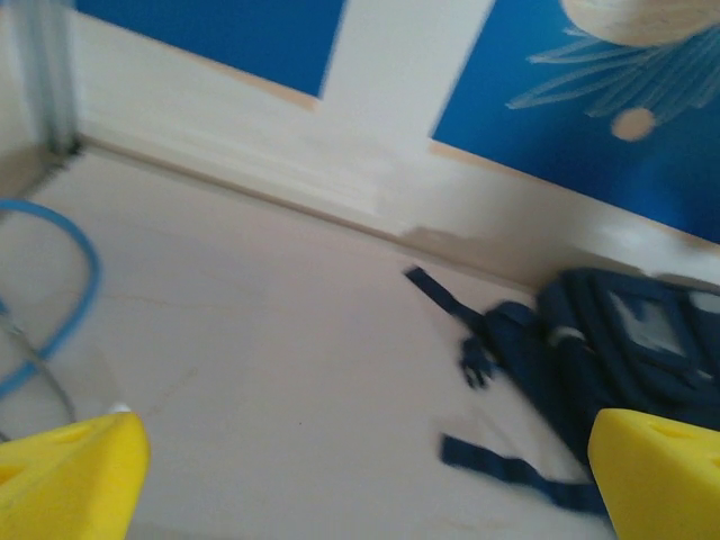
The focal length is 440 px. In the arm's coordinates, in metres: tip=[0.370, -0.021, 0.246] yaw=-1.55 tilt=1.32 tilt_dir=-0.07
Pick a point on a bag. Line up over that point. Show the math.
Bag: at (611, 340)
Spot straight below the gripper: below the picture
Offset right in the picture ≈ 0.326 m
Offset up in the picture ≈ 0.244 m
Picture right, in the arm's axes = (cos(yaw), sin(yaw)) = (cos(-1.55), sin(-1.55)) = (0.021, -1.000)
Picture up, in the arm's axes = (-sin(yaw), cos(yaw)) = (1.000, 0.021)
Move = offset right × picture right + offset up × picture up = 0.326 × (0.021, -1.000) + 0.244 × (1.000, 0.021) = (0.251, -0.321) m
New position = tip + move = (0.370, -0.021) + (0.251, -0.321) = (0.621, -0.342) m
Length of the move = √(0.251² + (-0.321)²) = 0.407 m
Lined up before moving (within 0.02 m)? 0.407 ≥ 0.02, so no
